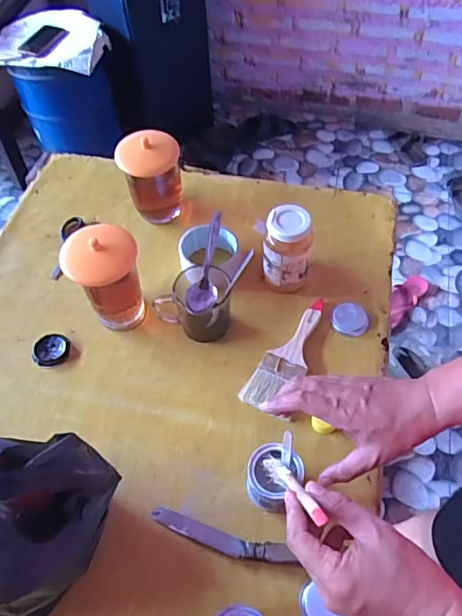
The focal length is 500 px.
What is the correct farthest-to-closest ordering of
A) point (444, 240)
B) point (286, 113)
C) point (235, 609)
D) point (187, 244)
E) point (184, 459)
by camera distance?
point (286, 113) → point (444, 240) → point (187, 244) → point (184, 459) → point (235, 609)

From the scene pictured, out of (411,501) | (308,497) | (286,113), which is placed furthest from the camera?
(286,113)

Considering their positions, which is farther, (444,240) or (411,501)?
(444,240)

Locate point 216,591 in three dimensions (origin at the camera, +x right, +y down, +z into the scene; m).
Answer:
(-0.015, 0.286, 0.494)

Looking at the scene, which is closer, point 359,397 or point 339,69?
point 359,397

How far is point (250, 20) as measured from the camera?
6.047 feet

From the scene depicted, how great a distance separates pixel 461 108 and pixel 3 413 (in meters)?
1.96

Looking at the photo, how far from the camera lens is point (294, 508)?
404mm

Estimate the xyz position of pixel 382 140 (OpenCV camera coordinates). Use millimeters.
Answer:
(585, -645, 1959)

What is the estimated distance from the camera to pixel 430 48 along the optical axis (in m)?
1.80

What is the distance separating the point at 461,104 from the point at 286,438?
1.85m

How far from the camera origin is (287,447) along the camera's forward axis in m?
0.52

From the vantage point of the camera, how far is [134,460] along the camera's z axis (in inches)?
22.54

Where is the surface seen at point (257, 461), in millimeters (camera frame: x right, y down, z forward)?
(28, 159, 513)

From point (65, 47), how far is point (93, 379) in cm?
129.3

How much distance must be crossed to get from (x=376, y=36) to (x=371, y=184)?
1.641ft

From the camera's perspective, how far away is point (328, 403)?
1.550 ft

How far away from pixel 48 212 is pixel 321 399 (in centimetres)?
54.5

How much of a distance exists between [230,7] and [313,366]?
1.65m

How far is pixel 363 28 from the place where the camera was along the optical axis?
1.77m

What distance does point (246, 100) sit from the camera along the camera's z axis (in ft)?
6.89

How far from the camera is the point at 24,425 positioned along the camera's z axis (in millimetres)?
595

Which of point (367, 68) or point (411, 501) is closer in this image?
point (411, 501)
